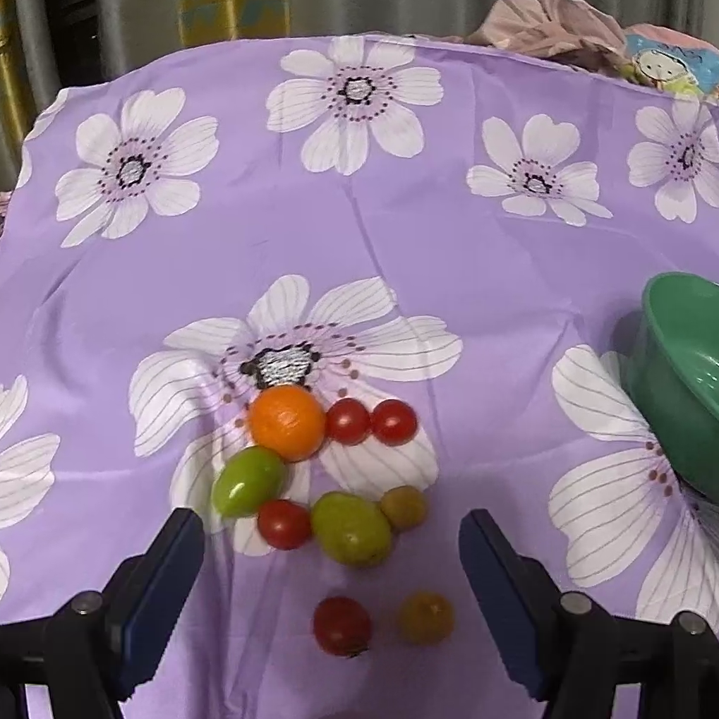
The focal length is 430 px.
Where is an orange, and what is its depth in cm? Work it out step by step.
Location: (286, 415)
Opposite edges: (254, 401), (322, 440)
Size in pixels = sqrt((322 - 254)^2 + (440 - 401)^2) = 78 px
Physical size ≈ 4.6 cm
Distance from the camera = focal length * physical size / size in pixels = 430 * 4.6 / 78 = 25.4 cm
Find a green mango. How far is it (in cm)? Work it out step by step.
Location: (353, 533)
Opposite edges: (312, 528), (390, 528)
Size in pixels = 390 - 312 = 78 px
Physical size ≈ 3.9 cm
Distance from the camera = focal length * physical size / size in pixels = 430 * 3.9 / 78 = 21.5 cm
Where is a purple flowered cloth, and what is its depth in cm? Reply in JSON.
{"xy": [442, 227], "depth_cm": 44.4}
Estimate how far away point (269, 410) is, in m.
0.243
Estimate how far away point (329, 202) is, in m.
0.488
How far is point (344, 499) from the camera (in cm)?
21.0
